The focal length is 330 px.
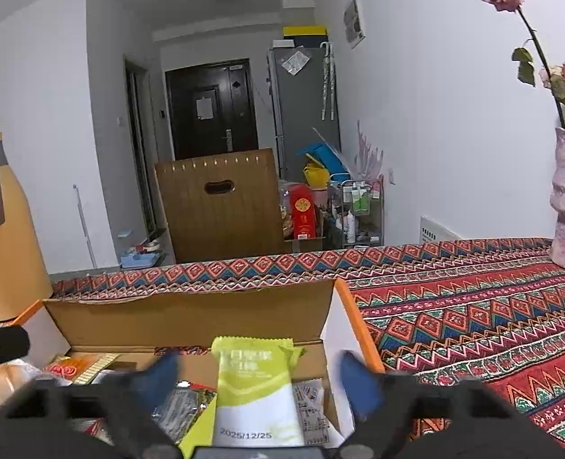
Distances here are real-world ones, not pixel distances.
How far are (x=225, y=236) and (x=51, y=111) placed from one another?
228.4 centimetres

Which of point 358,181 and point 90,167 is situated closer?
point 358,181

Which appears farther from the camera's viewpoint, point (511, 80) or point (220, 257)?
point (220, 257)

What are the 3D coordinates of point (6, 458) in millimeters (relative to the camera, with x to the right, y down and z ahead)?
(-51, 40, 34)

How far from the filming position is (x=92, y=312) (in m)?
0.30

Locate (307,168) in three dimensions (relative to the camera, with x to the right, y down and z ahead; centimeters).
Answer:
(20.0, -48.9, 266.1)

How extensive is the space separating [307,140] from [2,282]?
2.70m

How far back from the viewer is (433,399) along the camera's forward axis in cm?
7.4

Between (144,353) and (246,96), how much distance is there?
14.978 ft

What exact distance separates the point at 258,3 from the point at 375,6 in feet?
8.54

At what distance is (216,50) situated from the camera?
4.14m

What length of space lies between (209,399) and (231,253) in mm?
890

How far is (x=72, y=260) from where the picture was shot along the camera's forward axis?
2530 mm

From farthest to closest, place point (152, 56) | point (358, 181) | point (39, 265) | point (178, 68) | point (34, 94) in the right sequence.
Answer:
point (178, 68) > point (152, 56) > point (34, 94) > point (358, 181) > point (39, 265)

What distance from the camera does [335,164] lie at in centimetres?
252.9

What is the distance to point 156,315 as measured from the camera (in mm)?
303

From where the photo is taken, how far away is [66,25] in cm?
198.1

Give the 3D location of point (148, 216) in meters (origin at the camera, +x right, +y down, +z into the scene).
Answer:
(-1.451, -0.175, 3.442)

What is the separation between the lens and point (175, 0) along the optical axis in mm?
3050

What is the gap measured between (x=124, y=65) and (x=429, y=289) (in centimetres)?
355.3

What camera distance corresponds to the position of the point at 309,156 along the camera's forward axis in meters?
2.63

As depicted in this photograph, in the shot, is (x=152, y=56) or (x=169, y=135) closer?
(x=152, y=56)

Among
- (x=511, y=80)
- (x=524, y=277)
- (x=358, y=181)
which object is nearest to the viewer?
(x=524, y=277)
